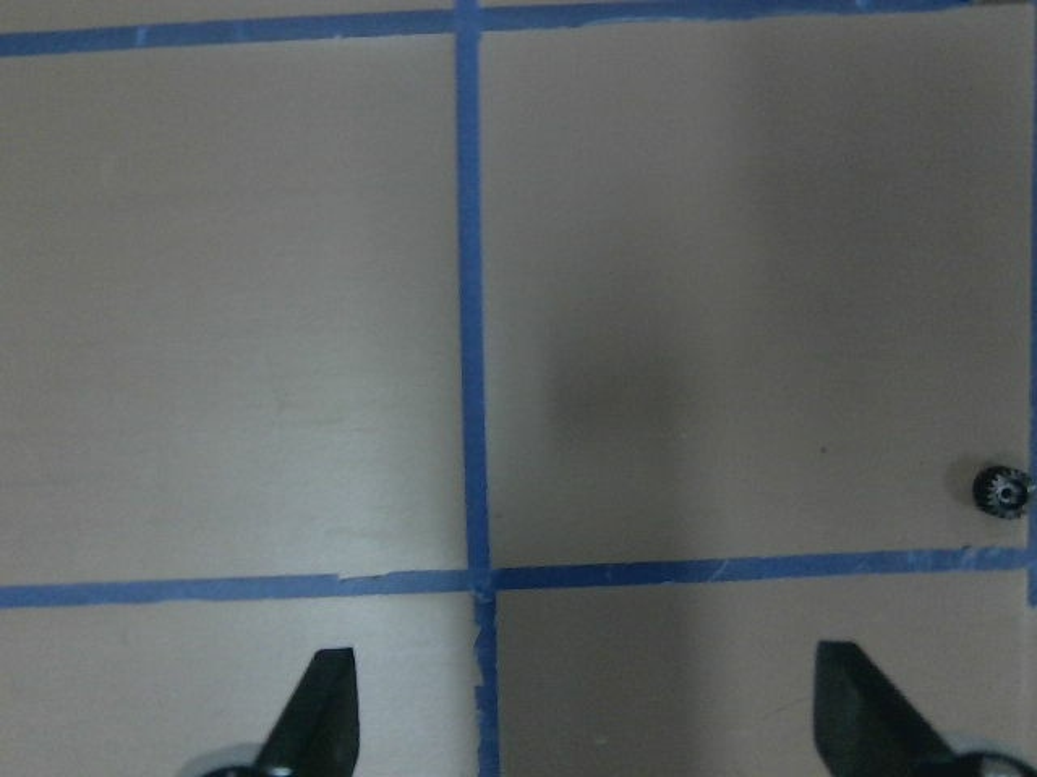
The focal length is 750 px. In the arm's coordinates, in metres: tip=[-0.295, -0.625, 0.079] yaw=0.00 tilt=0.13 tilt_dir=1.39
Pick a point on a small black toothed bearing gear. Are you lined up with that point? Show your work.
Small black toothed bearing gear: pixel (1002, 489)
Spot straight below the gripper: (547, 534)
Error right in the image ≈ 0.188 m
Error up in the image ≈ 0.015 m
Image right, in the arm's axes = (cos(yaw), sin(yaw)) = (cos(0.00), sin(0.00)) = (1.000, 0.000)
Image up, in the arm's axes = (-sin(yaw), cos(yaw)) = (0.000, 1.000)
Move = error right × image right + error up × image up = 0.188 × (1.000, 0.000) + 0.015 × (0.000, 1.000) = (0.188, 0.015) m
New position = tip + move = (-0.295, -0.625) + (0.188, 0.015) = (-0.107, -0.610) m
Length of the move = √(0.188² + 0.015²) = 0.189 m
Lined up (within 0.02 m)? 0.189 ≥ 0.02, so no
